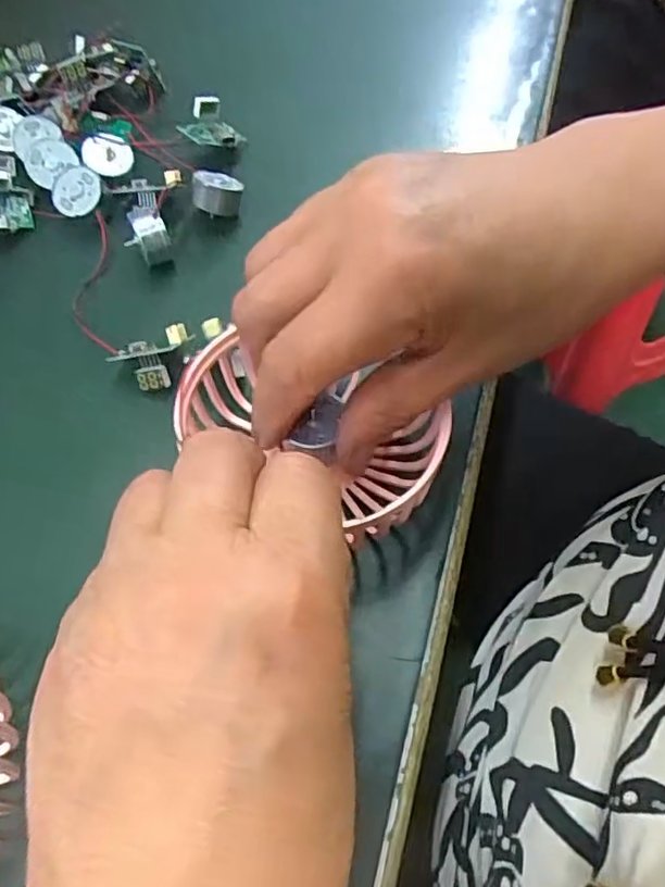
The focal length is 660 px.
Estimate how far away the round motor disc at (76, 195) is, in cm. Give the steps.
Opposite edges: (78, 165), (78, 218)
Real size ≈ 2.4 cm
Size in the image = 218 - 165 = 53 px
Distance = focal length * real size / size in the image = 660 * 2.4 / 53 = 29.9 cm
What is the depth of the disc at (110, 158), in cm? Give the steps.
Opposite edges: (81, 155), (134, 155)
Real size ≈ 2.5 cm
Size in the image = 134 - 81 = 53 px
Distance = focal length * real size / size in the image = 660 * 2.5 / 53 = 31.1 cm
